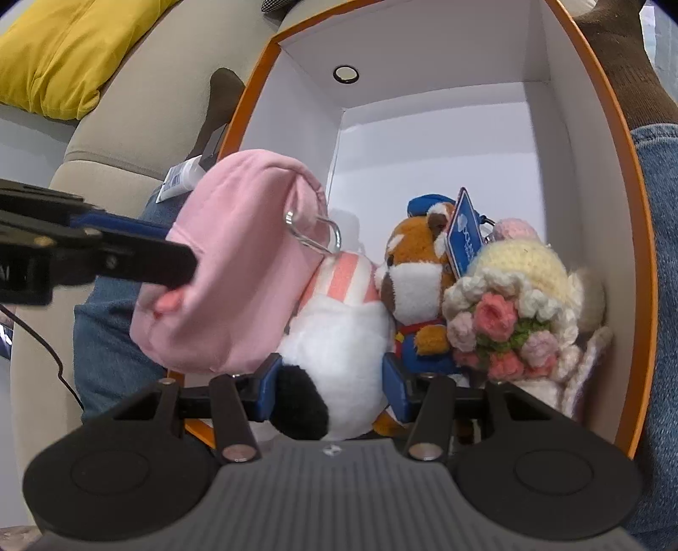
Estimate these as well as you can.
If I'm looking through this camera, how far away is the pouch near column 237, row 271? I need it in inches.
The range from the camera to the pouch near column 237, row 271 is 5.5 inches.
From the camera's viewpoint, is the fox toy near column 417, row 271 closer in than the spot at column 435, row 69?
Yes
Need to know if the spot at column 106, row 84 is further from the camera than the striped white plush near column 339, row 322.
Yes
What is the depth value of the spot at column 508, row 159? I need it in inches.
From where the picture was taken, the spot at column 508, row 159 is about 7.4 inches away.
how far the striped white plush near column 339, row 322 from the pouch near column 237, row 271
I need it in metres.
Taking depth into account, the striped white plush near column 339, row 322 and the pouch near column 237, row 271 are 0.054 metres apart.
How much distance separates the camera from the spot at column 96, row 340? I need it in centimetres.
The camera sees the spot at column 96, row 340 at a depth of 32.4 centimetres.
